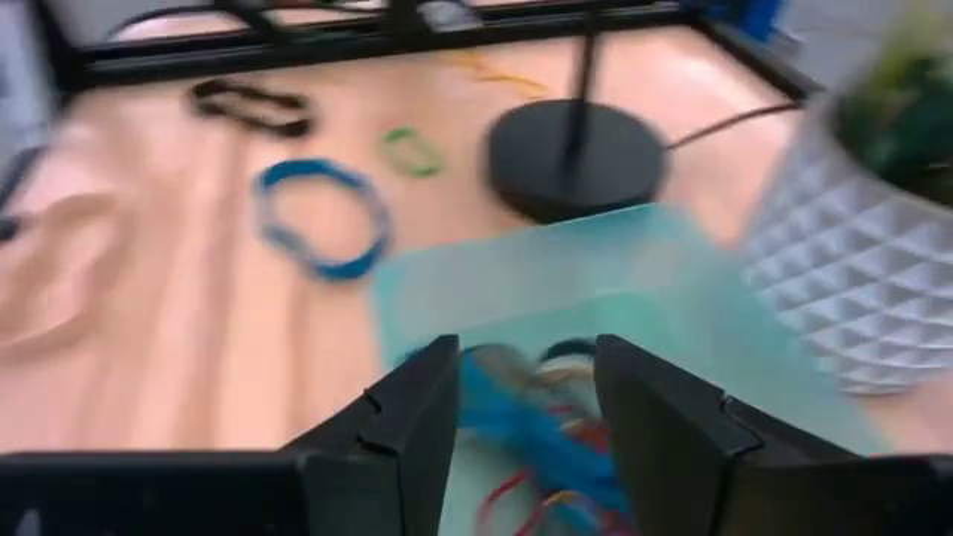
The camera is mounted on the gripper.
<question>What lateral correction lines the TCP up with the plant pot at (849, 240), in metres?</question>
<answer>0.157 metres to the right.</answer>
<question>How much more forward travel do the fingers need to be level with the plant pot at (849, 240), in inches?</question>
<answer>4.5 inches.</answer>
